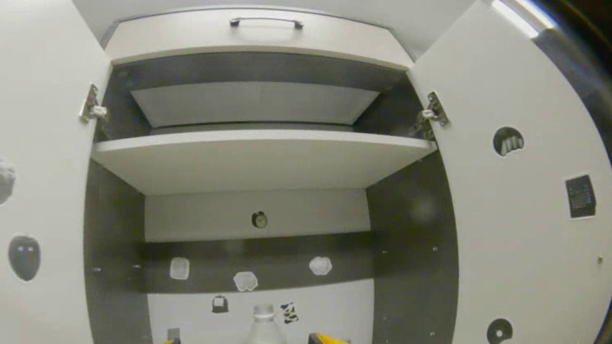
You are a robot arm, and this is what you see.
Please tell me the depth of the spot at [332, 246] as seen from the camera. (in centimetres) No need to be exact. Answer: 55
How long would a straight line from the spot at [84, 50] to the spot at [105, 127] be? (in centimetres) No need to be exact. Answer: 13
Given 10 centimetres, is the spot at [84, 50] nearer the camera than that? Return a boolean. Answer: false
